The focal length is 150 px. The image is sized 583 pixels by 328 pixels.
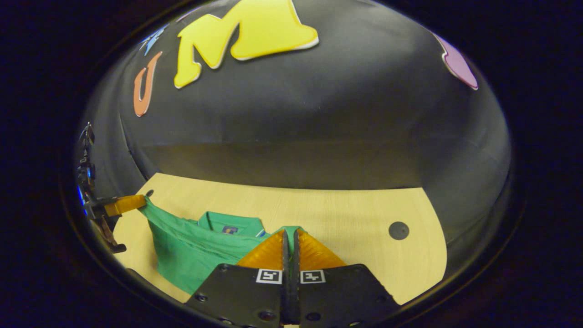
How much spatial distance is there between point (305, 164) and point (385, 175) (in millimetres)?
189

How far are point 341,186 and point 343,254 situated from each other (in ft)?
0.607

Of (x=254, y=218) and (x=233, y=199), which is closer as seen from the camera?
(x=254, y=218)

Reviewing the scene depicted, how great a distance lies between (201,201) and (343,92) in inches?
17.66

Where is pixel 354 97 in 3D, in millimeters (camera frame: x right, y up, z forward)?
(90, 116, 174)

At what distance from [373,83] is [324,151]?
0.161 m

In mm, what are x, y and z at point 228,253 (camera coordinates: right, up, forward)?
(-121, -184, 214)

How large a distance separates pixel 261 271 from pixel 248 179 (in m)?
0.332

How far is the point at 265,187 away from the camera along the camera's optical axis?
0.393 m

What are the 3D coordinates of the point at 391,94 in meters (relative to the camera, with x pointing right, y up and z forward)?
(0.149, 0.125, 0.153)

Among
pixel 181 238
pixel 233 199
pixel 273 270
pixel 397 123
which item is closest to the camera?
pixel 273 270

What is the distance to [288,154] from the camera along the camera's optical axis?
279 mm

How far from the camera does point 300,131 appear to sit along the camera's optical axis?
0.774 ft

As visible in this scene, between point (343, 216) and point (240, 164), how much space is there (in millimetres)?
268

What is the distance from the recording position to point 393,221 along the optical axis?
0.810 feet

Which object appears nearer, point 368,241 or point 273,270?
point 273,270

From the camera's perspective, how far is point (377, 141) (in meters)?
0.222

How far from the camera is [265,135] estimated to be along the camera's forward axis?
25.1 cm

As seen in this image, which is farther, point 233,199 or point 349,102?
point 233,199

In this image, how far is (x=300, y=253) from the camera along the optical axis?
0.091 m

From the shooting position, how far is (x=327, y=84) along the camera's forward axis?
17.1 centimetres

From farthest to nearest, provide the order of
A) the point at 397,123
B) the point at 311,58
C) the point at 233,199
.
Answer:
1. the point at 233,199
2. the point at 397,123
3. the point at 311,58

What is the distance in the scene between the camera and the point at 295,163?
29.7 cm
